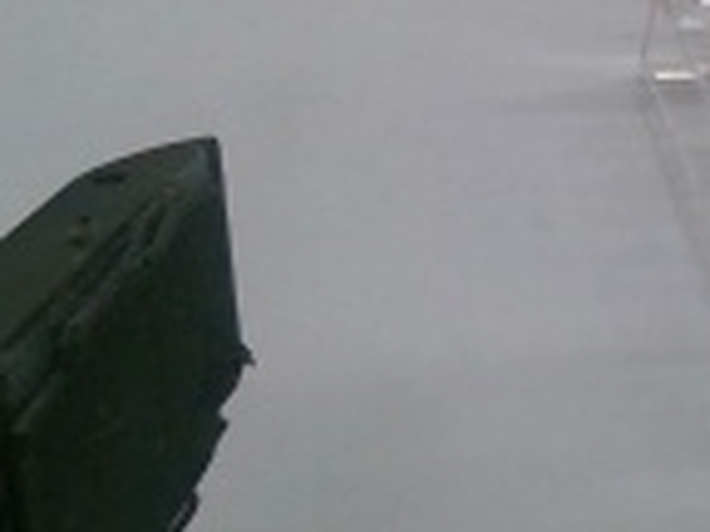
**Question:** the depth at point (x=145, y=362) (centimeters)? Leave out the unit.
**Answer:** 8.3

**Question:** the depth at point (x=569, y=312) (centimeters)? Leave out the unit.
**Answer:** 23.8

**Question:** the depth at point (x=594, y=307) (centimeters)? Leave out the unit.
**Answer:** 24.0

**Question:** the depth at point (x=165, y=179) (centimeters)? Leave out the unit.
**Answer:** 9.1

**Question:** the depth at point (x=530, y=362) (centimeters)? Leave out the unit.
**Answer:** 22.9

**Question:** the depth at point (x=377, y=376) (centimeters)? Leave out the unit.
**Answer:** 22.8

